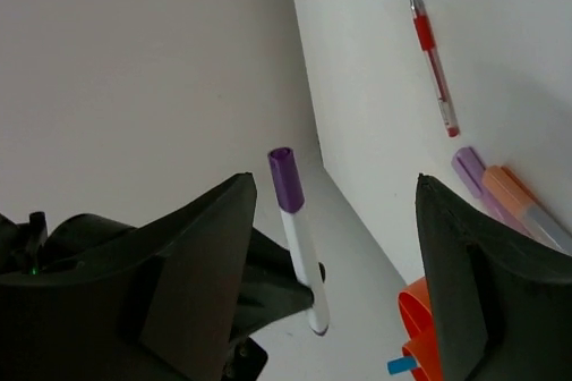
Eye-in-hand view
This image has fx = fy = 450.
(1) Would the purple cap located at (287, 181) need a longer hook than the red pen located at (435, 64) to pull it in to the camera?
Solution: no
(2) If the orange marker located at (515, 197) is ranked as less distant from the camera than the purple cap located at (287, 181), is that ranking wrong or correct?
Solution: wrong
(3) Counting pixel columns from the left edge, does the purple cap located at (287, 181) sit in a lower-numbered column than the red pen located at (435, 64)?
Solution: yes
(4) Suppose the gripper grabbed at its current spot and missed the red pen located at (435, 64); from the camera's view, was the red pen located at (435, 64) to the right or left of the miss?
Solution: right
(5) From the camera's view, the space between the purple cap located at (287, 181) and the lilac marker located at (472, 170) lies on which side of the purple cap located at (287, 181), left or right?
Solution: right
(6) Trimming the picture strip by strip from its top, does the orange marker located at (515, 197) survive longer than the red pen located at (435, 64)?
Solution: yes
